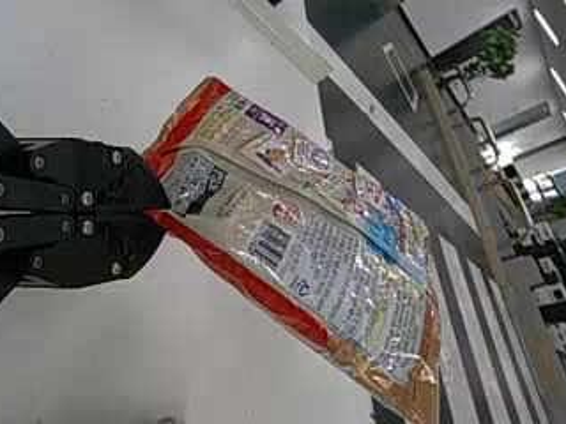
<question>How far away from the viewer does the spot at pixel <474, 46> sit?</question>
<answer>960.0cm.</answer>
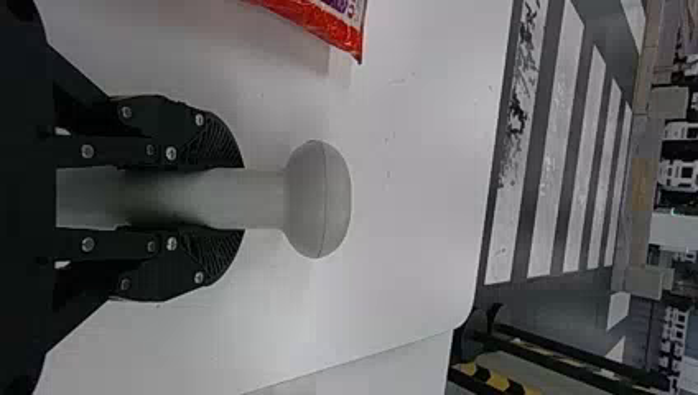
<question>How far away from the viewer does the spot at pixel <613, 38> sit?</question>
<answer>394.8cm.</answer>
